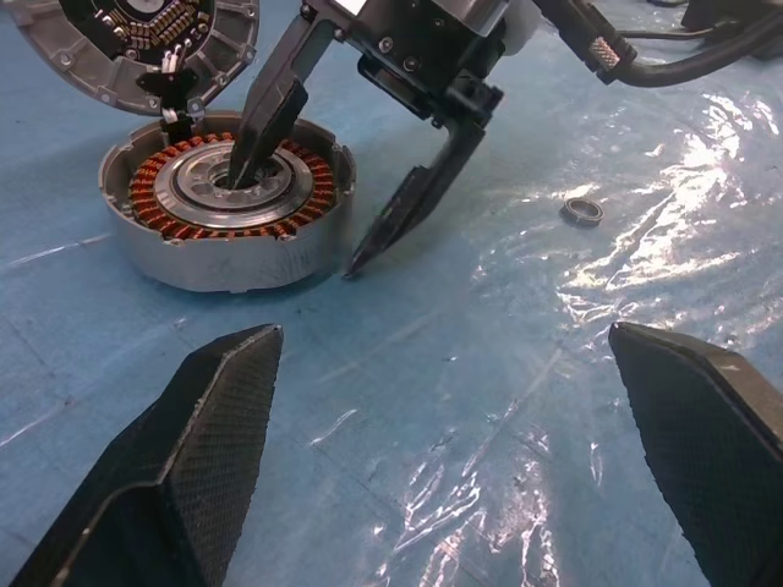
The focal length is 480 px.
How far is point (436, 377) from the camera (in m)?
0.162
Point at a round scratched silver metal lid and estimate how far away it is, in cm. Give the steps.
Position in the image: (189, 190)
Opposite edges: (154, 185), (312, 185)
Span in the image = 312 − 154 = 158 px
Actual span ≈ 5.9 cm
Depth = focal length × actual span ÷ span in the image = 480 × 5.9 ÷ 158 = 17.9 cm
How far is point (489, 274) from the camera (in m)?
0.203
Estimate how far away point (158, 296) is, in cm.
17.6
